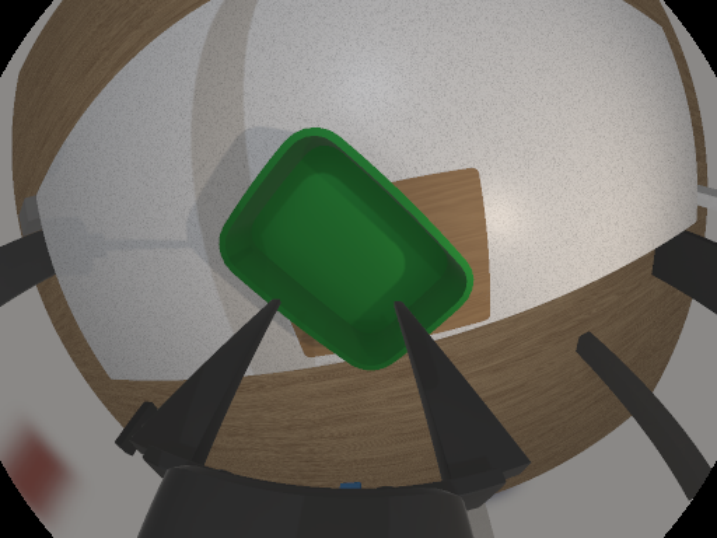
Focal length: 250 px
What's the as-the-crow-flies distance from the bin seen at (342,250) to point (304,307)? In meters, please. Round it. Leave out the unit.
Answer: 0.08
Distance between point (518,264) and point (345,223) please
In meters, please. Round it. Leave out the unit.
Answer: 0.24
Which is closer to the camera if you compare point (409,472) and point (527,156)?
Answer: point (527,156)
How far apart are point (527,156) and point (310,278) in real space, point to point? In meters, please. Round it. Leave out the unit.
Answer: 0.32
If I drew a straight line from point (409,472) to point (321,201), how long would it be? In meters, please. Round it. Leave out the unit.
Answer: 2.73
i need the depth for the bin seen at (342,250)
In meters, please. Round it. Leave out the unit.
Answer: 0.30
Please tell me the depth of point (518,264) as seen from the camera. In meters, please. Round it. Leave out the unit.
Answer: 0.30
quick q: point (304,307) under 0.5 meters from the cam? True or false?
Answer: true
